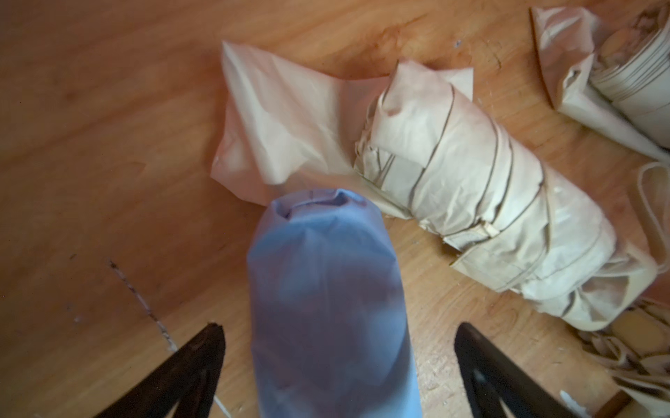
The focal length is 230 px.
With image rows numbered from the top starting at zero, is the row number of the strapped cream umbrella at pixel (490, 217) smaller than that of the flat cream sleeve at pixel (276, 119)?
no
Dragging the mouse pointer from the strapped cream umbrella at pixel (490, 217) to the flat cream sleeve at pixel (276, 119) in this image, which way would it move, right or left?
left
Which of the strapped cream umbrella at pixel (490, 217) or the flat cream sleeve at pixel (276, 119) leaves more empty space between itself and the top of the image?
the strapped cream umbrella
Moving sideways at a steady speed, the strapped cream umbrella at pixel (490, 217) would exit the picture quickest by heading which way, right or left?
right
